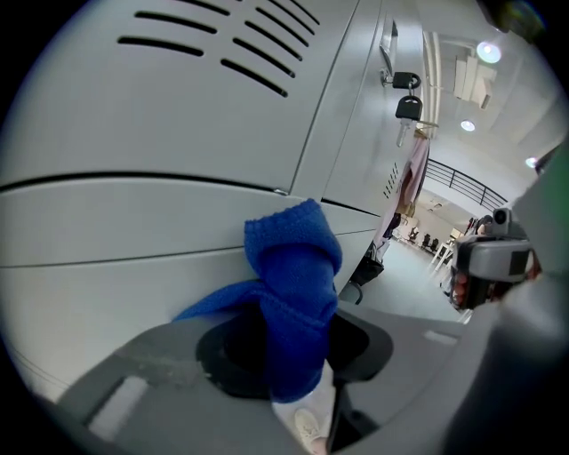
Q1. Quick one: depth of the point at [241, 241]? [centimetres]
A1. The camera is 6.4 centimetres from the point at [241, 241].

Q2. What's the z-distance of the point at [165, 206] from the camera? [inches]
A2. The point at [165, 206] sits about 1.6 inches away.

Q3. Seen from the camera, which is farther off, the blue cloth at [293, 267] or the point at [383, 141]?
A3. I'd go with the point at [383, 141].

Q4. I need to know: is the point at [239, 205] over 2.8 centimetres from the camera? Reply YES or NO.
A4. YES

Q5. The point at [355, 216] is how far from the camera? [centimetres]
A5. Roughly 15.8 centimetres.

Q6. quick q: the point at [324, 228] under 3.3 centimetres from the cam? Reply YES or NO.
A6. NO

